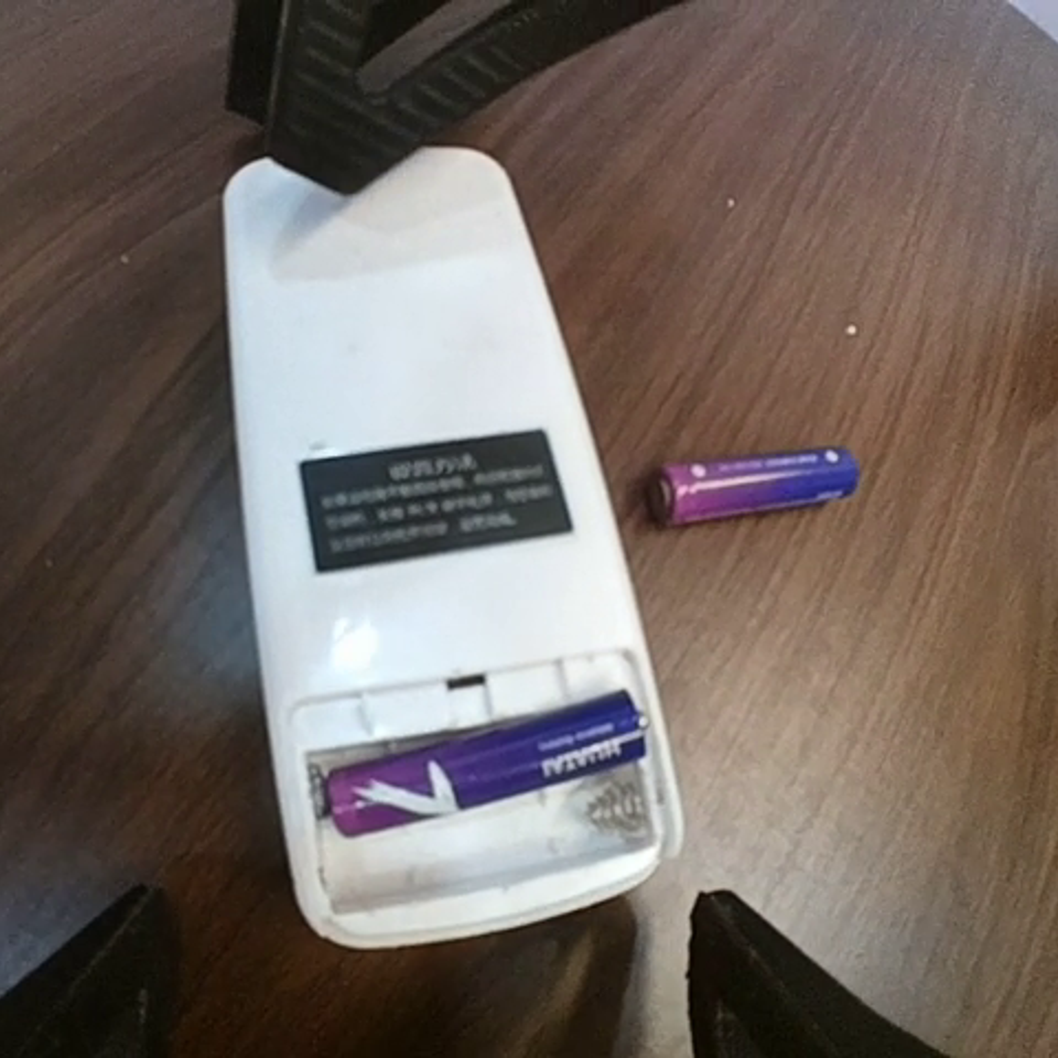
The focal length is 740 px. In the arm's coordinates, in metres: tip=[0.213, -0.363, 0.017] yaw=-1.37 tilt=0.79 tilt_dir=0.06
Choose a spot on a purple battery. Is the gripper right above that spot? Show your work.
Purple battery: at (452, 776)
Spot straight below the gripper: (431, 934)
Error right in the image: about 0.001 m
Error up in the image: about 0.022 m
Image right, in the arm's axes = (cos(yaw), sin(yaw)) = (cos(-1.37), sin(-1.37)) = (0.199, -0.980)
Image up, in the arm's axes = (-sin(yaw), cos(yaw)) = (0.980, 0.199)
Move = error right * image right + error up * image up = 0.001 * (0.199, -0.980) + 0.022 * (0.980, 0.199) = (0.022, 0.003) m
New position = tip + move = (0.213, -0.363) + (0.022, 0.003) = (0.235, -0.360) m
Distance to move = sqrt(0.022^2 + 0.003^2) = 0.022 m
Lined up (within 0.02 m)? 0.022 >= 0.02, so no
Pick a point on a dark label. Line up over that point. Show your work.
Dark label: at (393, 505)
Spot straight below the gripper: (431, 934)
Error right in the image: about -0.007 m
Error up in the image: about 0.059 m
Image right, in the arm's axes = (cos(yaw), sin(yaw)) = (cos(-1.37), sin(-1.37)) = (0.199, -0.980)
Image up, in the arm's axes = (-sin(yaw), cos(yaw)) = (0.980, 0.199)
Move = error right * image right + error up * image up = -0.007 * (0.199, -0.980) + 0.059 * (0.980, 0.199) = (0.056, 0.019) m
New position = tip + move = (0.213, -0.363) + (0.056, 0.019) = (0.269, -0.344) m
Distance to move = sqrt(0.056^2 + 0.019^2) = 0.059 m
Already lined up (within 0.02 m)? 0.059 >= 0.02, so no
